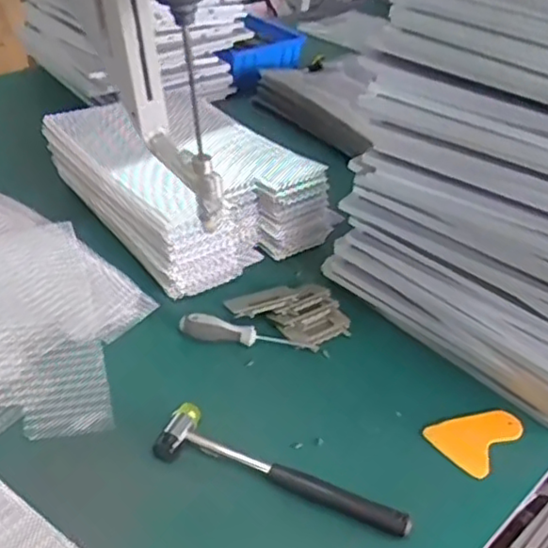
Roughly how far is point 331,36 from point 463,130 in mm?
1352

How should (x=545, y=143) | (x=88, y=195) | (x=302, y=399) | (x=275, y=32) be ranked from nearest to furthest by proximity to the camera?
(x=545, y=143)
(x=302, y=399)
(x=88, y=195)
(x=275, y=32)

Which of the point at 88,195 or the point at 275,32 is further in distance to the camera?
the point at 275,32

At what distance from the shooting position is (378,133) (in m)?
0.64

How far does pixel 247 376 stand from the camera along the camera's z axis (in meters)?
0.71

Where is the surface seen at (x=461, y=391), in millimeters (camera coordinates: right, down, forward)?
(209, 131, 733)

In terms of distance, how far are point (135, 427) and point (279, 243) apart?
340 mm

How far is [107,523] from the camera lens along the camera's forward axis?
1.948 feet

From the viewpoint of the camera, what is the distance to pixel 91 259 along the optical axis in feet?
2.62

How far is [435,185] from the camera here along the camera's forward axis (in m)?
0.63

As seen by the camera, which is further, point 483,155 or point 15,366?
point 15,366

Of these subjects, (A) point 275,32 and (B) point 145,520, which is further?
(A) point 275,32

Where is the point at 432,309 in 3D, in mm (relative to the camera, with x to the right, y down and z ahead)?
(179, 40, 742)

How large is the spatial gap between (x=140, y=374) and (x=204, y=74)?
0.75 metres

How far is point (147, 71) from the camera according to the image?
0.38m

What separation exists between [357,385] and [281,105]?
0.69 meters

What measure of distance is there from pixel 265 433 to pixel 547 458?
285 millimetres

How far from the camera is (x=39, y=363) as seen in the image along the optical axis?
66.9 centimetres

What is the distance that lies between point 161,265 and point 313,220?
0.24 metres

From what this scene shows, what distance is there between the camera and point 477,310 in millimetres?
707

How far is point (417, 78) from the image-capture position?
589mm

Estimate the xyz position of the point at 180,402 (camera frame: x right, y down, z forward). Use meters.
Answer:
(-0.097, 0.134, 0.669)

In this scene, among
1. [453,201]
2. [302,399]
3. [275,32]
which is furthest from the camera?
[275,32]
